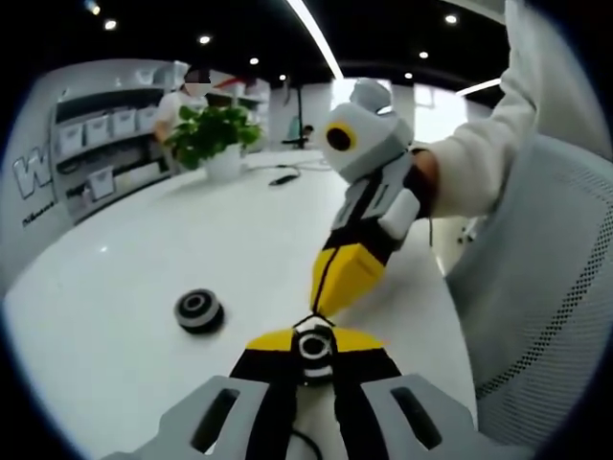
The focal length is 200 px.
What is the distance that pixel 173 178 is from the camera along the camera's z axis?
92.5cm

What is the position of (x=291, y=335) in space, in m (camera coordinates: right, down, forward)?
(-0.010, 0.052, 0.097)

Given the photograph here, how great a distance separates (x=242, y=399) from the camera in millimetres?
48

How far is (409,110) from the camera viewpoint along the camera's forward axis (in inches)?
156.60

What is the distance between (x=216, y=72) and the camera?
8.684 feet

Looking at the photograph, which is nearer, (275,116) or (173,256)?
(173,256)

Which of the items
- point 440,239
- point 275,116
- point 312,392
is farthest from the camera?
point 275,116

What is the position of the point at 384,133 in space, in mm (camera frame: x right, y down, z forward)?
(57, -78, 136)

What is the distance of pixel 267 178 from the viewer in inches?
25.05

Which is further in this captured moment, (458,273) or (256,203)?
(256,203)

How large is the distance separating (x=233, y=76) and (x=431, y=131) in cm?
481.6

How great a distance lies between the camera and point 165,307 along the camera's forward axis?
0.157m

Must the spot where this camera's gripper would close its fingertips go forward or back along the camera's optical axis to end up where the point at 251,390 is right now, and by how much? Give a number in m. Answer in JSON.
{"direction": "back", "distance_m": 0.062}

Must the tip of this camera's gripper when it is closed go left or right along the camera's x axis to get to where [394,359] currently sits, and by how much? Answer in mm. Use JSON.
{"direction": "right", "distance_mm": 55}

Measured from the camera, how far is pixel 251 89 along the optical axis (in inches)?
134.43

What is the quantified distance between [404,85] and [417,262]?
222.22 inches

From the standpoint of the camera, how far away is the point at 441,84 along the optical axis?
3300 mm

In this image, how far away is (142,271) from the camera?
20.3 centimetres

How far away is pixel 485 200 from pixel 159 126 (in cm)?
172.6

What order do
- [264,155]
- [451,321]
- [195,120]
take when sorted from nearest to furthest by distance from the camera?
[451,321] → [195,120] → [264,155]

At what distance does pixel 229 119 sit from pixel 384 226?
674 mm

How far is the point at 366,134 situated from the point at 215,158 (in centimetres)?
64.3

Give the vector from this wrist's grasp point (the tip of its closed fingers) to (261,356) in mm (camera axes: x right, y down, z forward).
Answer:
(-26, -4, -37)

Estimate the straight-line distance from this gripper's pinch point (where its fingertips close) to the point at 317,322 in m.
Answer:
0.017

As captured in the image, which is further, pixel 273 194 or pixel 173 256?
pixel 273 194

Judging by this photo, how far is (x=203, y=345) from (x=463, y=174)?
28.5 centimetres

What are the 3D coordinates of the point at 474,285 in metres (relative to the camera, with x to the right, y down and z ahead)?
(0.169, 0.051, 0.156)
